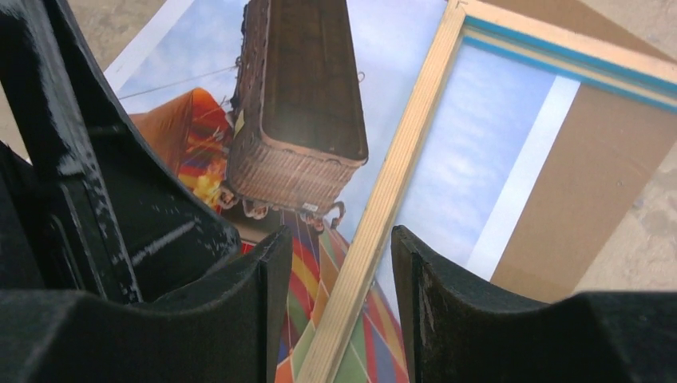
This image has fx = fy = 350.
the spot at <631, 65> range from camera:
23.1 centimeters
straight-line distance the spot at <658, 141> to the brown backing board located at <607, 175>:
4.6 centimeters
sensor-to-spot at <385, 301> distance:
21.0 centimeters
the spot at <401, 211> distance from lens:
22.4 centimeters
